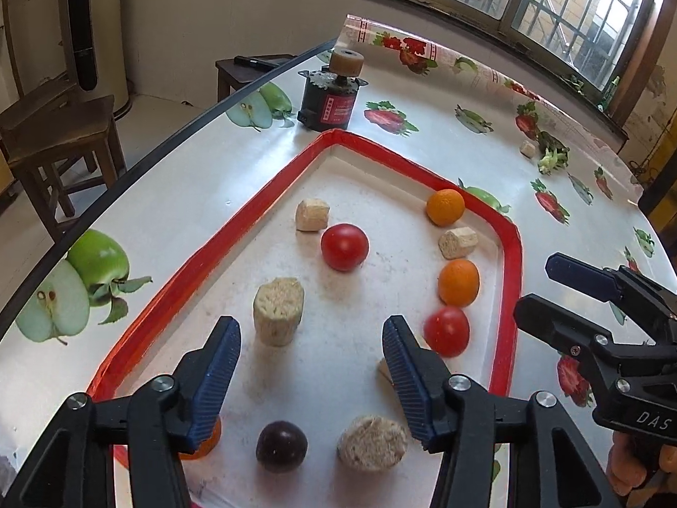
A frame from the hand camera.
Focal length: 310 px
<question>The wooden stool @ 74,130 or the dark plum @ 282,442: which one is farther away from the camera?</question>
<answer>wooden stool</answer>
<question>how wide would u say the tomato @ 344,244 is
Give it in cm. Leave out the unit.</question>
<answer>3</answer>
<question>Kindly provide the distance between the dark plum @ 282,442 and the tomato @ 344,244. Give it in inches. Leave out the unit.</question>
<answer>5</answer>
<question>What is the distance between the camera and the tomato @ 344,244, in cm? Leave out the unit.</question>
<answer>20</answer>
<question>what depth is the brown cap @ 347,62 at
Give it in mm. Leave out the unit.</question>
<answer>270</answer>
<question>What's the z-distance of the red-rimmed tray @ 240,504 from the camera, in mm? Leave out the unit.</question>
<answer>115</answer>
